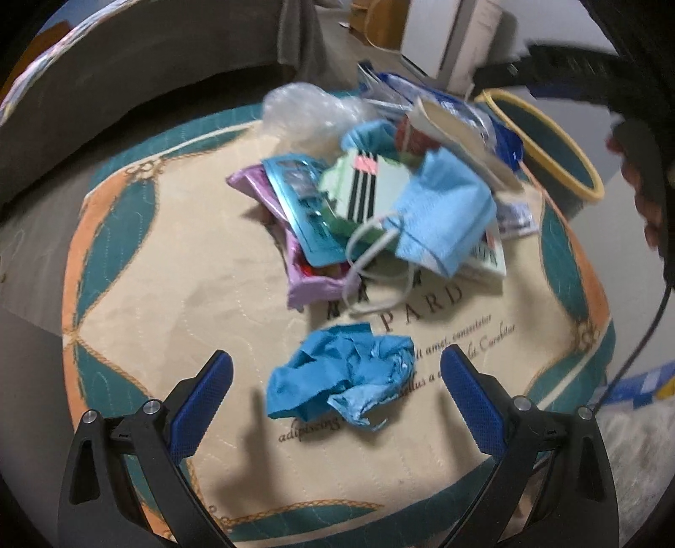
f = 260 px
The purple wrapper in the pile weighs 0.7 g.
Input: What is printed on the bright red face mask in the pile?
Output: The face mask in the pile is light blue, not bright red.
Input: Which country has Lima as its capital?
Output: Peru
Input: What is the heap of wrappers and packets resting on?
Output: a patterned cloth
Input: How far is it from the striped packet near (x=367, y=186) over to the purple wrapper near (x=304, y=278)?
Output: Around 2.6 inches.
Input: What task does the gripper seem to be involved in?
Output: clearing up litter
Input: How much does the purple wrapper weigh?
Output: The purple wrapper weighs 0.7 g.
